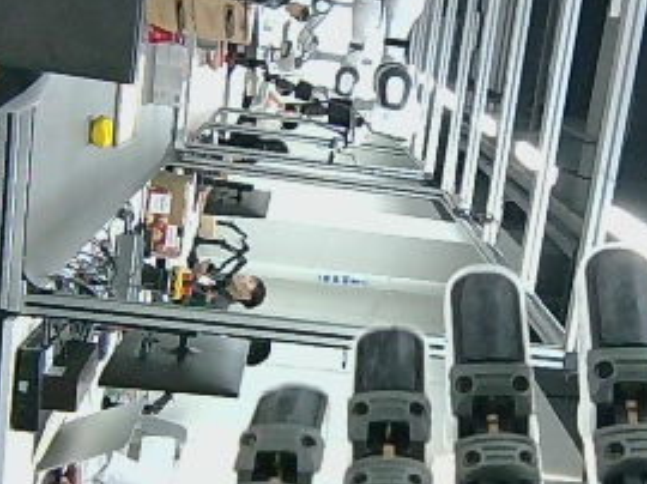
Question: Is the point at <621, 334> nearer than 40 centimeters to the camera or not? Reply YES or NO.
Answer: YES.

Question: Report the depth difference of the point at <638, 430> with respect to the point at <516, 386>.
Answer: -4.1 centimeters.

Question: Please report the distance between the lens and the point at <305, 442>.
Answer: 24.8 centimeters.

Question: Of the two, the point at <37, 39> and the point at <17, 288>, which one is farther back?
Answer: The point at <17, 288>.

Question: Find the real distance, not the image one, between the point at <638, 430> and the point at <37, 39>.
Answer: 53.5 centimeters.

